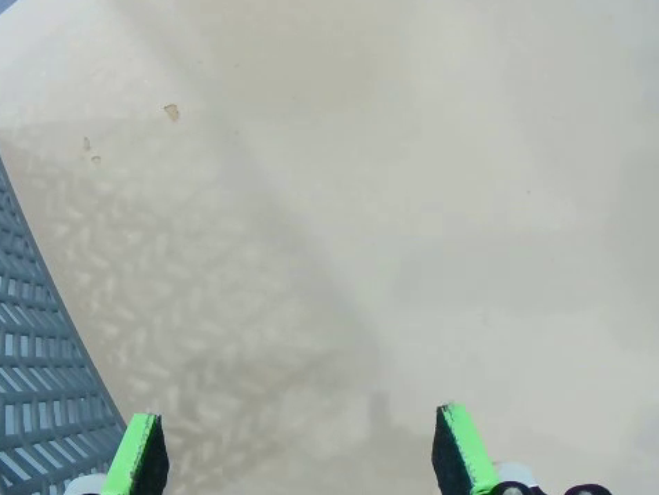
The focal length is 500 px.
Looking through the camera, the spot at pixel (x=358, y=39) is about 27.9 centimetres away.
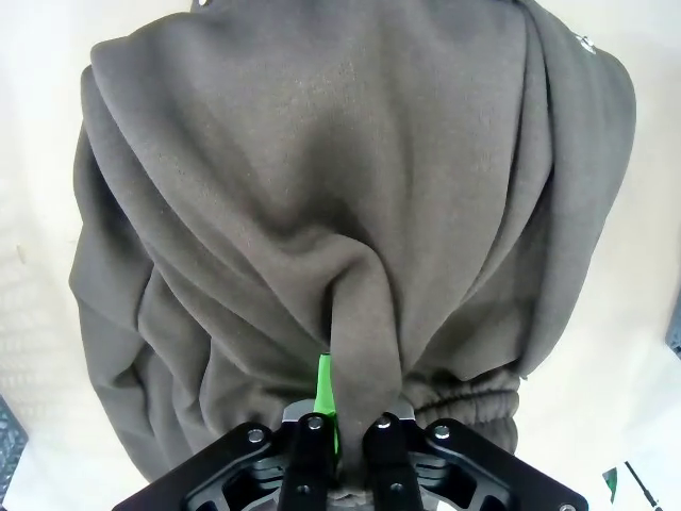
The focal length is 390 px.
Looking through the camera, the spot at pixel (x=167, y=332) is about 15.6 centimetres away.
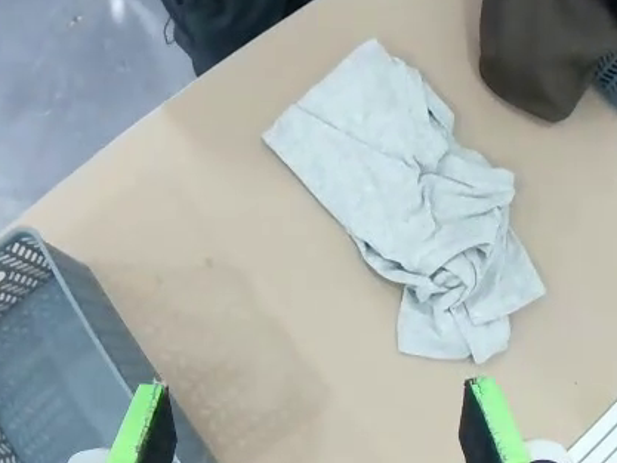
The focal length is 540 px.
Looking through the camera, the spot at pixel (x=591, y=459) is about 63.3 centimetres away.
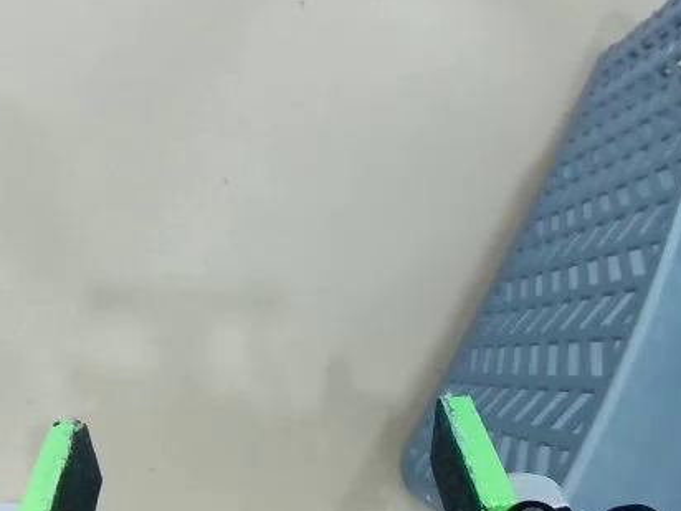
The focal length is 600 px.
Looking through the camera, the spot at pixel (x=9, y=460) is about 21.2 centimetres away.
